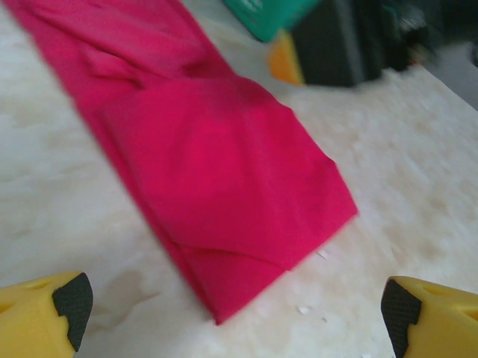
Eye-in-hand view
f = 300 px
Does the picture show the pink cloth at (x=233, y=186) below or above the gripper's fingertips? above
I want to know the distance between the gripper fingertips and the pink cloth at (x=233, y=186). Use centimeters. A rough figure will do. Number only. 15
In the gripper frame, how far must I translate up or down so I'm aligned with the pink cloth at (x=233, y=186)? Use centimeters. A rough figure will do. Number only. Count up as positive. -4
